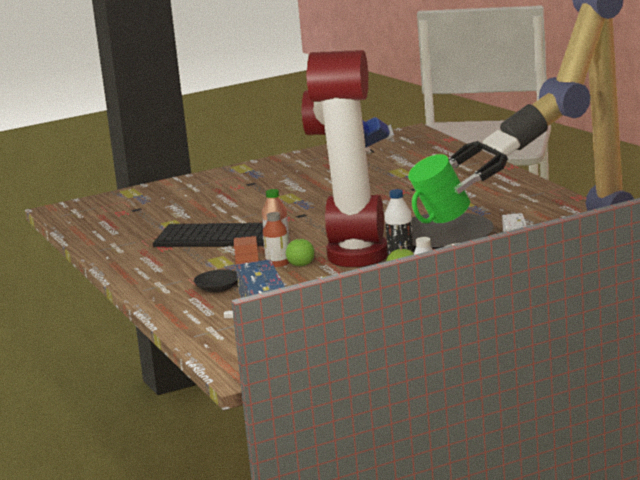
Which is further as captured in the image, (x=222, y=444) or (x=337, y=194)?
(x=222, y=444)

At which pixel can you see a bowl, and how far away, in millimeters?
(216, 280), 3766 millimeters

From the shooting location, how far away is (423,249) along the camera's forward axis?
359.1 cm

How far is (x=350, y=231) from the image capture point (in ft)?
12.380

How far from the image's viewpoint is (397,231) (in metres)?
3.737

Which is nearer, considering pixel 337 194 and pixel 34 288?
pixel 337 194

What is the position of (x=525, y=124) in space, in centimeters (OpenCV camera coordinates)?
(41.6, -23.4, 342.8)

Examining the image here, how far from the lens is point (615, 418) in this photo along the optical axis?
3420 millimetres

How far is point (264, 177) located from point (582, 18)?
4.056 feet

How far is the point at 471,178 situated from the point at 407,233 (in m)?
0.394

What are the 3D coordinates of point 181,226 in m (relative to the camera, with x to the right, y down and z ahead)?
(-0.336, -0.033, 4.104)

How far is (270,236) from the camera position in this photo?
149.98 inches

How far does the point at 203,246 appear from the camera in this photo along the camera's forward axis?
4000mm

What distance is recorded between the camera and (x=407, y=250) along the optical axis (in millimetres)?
3681

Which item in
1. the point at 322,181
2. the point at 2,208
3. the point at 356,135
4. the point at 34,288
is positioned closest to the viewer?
the point at 356,135

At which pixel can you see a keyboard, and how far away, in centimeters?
(208,234), 403.1 centimeters

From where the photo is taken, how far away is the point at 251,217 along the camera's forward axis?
13.693ft

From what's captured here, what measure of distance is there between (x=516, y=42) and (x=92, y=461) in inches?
80.75

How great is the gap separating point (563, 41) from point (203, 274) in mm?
3680
